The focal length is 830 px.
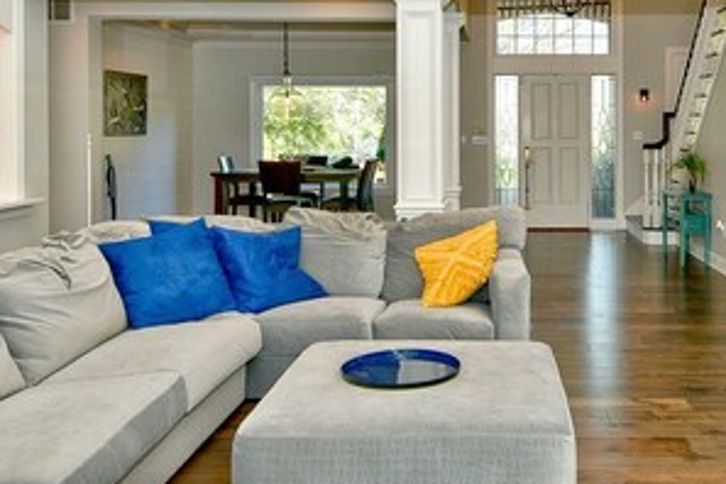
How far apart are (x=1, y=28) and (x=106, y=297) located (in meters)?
2.31

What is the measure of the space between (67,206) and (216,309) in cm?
289

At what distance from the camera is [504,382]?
9.57ft

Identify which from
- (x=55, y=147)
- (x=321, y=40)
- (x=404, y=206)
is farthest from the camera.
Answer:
(x=321, y=40)

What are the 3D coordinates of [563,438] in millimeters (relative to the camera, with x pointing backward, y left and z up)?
(-2564, -623, -599)

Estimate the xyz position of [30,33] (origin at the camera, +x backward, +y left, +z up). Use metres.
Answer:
(-5.30, 2.01, 1.30)

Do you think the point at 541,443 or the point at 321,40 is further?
the point at 321,40

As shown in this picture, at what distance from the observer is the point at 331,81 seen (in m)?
10.9

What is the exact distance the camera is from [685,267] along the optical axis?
7.38m

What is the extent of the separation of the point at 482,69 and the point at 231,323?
743cm

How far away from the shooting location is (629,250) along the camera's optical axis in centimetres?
863

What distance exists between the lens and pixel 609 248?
887 centimetres

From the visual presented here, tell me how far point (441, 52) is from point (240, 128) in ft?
21.0

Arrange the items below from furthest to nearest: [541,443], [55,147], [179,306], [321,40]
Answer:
[321,40] → [55,147] → [179,306] → [541,443]

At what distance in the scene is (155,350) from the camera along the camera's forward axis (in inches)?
134

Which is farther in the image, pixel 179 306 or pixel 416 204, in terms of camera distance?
pixel 416 204

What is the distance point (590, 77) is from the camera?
1035cm

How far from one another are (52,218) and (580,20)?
684 centimetres

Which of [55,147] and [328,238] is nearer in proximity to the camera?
[328,238]

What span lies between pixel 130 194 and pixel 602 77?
587 centimetres

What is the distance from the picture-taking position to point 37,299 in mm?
3302

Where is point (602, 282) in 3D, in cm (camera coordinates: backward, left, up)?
(-693, -205, -35)

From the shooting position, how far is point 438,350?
10.8 feet
